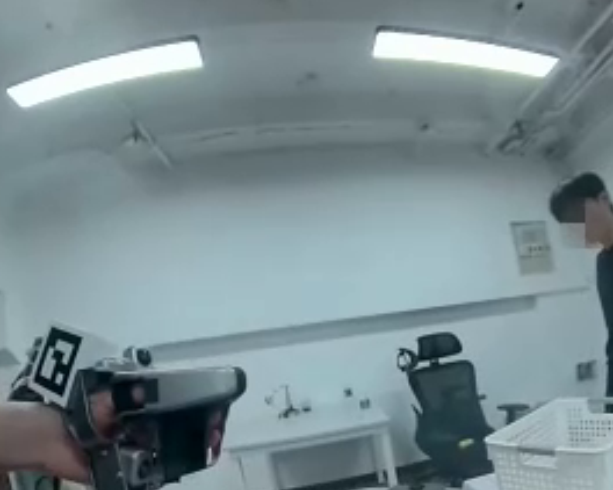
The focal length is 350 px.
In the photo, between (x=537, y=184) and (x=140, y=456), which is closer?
(x=140, y=456)

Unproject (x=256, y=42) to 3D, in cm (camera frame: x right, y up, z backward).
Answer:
(-38.7, 136.7, -239.2)

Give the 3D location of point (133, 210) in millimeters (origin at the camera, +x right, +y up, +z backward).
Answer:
(-1613, 352, -3370)

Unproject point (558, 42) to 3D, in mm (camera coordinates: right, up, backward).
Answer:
(1917, 1807, -2315)

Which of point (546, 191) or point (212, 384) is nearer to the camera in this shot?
point (212, 384)

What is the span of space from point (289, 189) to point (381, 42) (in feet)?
5.404

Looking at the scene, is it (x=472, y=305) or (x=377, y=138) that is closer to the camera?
(x=472, y=305)

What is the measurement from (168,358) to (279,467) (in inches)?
52.48

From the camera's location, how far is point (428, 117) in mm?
3007

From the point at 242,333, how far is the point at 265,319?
9.43 inches

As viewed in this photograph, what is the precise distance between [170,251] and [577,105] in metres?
4.185

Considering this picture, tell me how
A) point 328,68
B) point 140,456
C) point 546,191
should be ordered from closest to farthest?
point 140,456 → point 328,68 → point 546,191

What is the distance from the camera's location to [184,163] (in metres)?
3.474

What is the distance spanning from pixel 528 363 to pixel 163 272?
3450mm

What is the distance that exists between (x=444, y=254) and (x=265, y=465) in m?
2.471

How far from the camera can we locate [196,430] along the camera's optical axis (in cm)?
28.7

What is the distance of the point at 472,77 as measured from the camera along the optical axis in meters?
2.809

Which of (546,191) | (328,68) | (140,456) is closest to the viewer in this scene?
(140,456)

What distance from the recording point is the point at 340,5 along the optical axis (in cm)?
223.9

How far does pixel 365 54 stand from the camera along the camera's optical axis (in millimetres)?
2650

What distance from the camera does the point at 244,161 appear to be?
11.297ft

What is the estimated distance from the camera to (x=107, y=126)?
303.2 cm

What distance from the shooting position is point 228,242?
321.9 cm
